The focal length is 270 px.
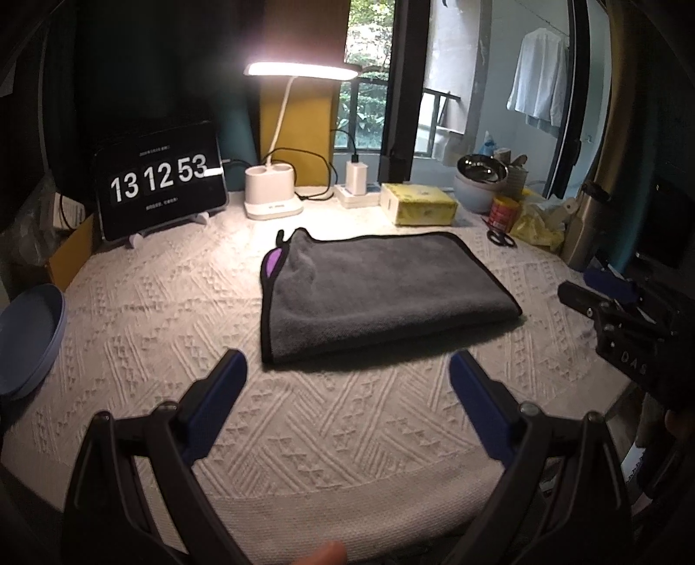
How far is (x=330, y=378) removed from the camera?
218mm

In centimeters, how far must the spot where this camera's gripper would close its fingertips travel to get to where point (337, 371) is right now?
10.3

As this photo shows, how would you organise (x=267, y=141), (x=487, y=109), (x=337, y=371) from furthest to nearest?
(x=487, y=109), (x=267, y=141), (x=337, y=371)

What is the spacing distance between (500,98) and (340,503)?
2.780 meters

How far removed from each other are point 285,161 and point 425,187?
273 mm

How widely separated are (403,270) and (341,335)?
14.4cm

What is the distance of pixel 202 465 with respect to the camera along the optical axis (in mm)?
140

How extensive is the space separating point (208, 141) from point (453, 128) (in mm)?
2371

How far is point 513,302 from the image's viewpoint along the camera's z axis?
28.5 centimetres

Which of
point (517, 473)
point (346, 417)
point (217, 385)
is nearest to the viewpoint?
point (517, 473)

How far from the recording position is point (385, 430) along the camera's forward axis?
0.598 feet

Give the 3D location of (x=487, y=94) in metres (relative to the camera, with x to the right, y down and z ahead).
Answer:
(1.270, -1.657, 1.687)

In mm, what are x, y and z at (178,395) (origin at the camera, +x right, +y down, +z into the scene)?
(-143, 99, 181)

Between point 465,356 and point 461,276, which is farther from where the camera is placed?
point 461,276

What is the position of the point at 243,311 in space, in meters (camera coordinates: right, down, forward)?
(-0.108, 0.033, 0.268)

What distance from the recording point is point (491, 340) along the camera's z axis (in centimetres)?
25.7

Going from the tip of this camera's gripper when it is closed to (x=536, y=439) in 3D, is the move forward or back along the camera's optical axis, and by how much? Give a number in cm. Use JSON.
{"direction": "back", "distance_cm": 7.9}

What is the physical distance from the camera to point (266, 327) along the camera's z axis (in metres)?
0.241

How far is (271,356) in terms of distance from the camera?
0.222 metres

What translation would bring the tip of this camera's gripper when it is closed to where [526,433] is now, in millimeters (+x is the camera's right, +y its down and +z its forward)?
(54, 11, -75)

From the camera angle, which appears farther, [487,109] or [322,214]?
[487,109]

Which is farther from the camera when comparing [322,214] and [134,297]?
[322,214]

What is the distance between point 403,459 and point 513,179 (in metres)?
0.633

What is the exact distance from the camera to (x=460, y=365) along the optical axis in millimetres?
100

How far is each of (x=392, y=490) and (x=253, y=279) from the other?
26.8cm

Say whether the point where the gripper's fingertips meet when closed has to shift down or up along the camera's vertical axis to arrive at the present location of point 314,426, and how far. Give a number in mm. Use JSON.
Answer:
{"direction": "down", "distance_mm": 77}

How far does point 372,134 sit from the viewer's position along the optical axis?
2.415m
